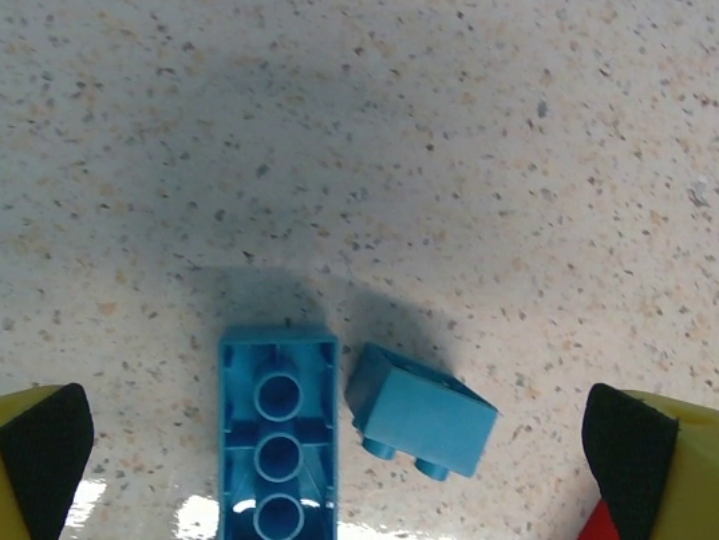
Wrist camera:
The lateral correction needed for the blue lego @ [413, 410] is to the right.
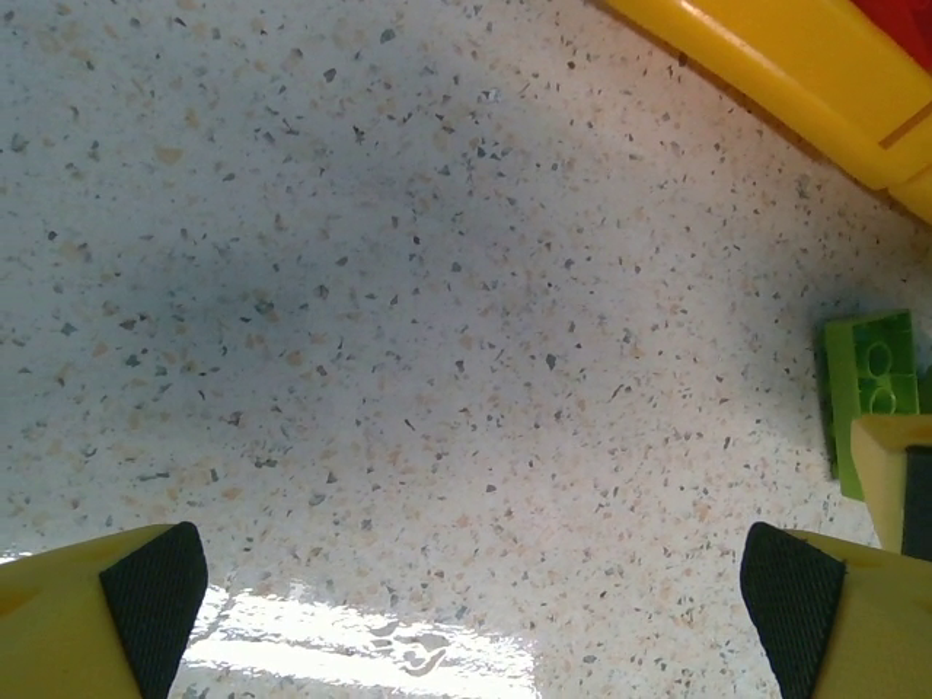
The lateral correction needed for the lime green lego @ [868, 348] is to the right.
